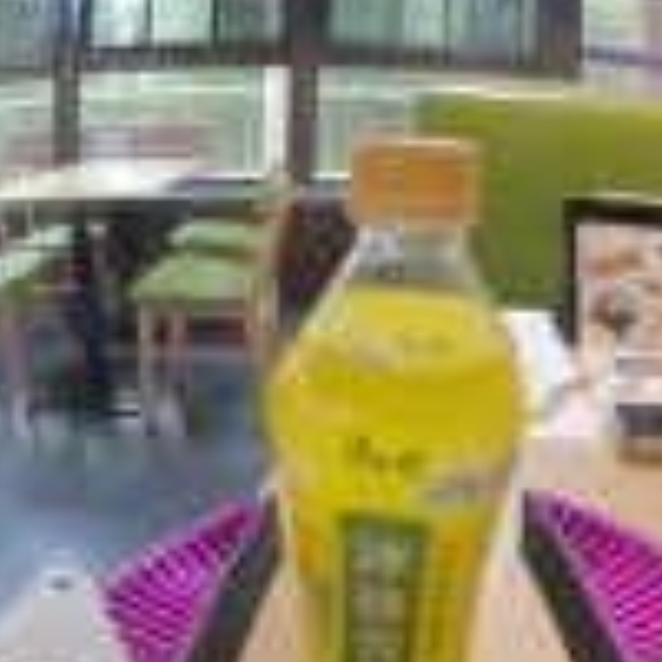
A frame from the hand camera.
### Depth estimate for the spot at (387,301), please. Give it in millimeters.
131 mm

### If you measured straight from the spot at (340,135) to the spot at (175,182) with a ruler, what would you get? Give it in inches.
52.2 in

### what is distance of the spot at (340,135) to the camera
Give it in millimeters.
3078 mm

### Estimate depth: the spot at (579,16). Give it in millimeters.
2613 mm

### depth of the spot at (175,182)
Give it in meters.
2.042 m

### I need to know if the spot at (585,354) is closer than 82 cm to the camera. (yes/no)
Yes

